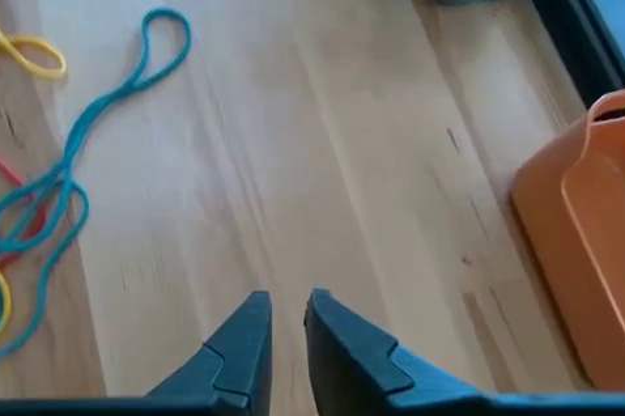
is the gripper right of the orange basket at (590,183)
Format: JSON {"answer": false}
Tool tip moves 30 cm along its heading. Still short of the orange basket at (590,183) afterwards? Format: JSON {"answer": false}
